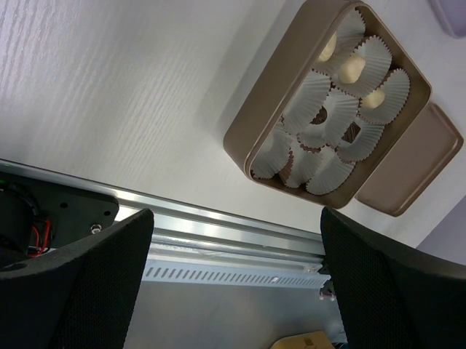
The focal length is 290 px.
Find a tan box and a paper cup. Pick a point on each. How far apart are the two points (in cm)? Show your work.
Tan box: at (308, 338), depth ≈ 70.2 cm
Paper cup: at (304, 105), depth ≈ 30.6 cm
Gap in the image plane ≈ 49.1 cm
Depth gap = 70.2 − 30.6 = 39.6 cm
Total distance = √(gap in the image plane² + depth gap²) = √(49.1² + 39.6²) = 63.1 cm
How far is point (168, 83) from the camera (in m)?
0.257
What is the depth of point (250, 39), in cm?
26.6
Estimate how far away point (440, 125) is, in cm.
47.3
